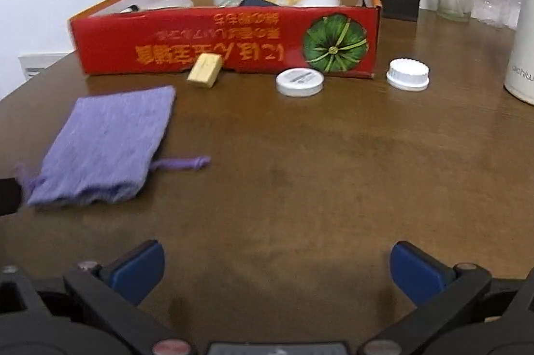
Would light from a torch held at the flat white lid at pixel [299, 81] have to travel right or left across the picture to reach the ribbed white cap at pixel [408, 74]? right
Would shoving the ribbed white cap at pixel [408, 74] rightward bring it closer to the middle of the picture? no
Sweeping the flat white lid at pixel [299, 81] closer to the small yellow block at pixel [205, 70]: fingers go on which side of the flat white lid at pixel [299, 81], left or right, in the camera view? right
